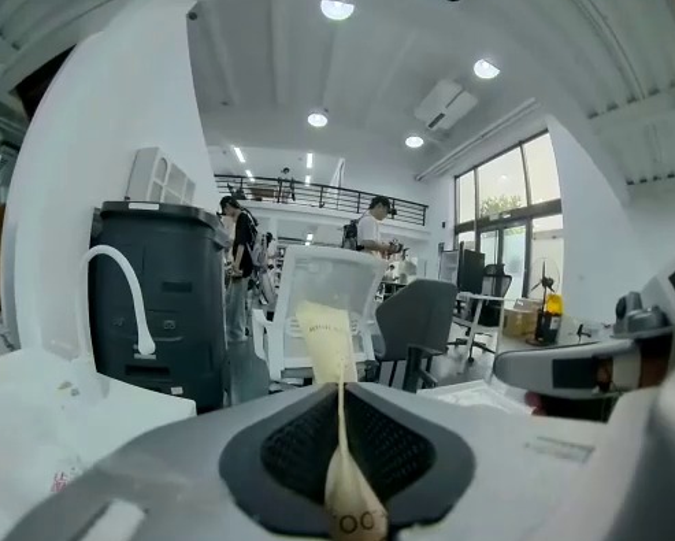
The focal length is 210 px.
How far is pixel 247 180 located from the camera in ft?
17.910

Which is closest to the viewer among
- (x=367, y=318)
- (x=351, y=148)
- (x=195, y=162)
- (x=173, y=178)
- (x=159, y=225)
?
(x=159, y=225)

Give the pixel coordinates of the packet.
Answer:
(330, 347)

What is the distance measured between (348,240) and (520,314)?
3328 millimetres

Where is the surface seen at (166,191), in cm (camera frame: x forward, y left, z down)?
(175.8, 182.7, -86.9)

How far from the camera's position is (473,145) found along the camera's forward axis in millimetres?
4165

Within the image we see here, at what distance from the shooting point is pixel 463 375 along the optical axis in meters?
1.574

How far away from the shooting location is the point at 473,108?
3.845 metres

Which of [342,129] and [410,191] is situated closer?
[342,129]

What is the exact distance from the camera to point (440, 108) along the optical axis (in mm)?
3731

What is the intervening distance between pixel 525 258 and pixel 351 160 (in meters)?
5.023

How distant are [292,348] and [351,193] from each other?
5731 mm

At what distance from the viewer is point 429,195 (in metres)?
6.149

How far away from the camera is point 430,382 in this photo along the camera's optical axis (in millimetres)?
393

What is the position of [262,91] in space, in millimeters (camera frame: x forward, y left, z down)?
(4051, 1841, -4498)

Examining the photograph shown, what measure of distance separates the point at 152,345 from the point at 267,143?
618.5cm

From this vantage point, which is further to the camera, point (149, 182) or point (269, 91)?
point (269, 91)

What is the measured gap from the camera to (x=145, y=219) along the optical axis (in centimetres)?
61.0
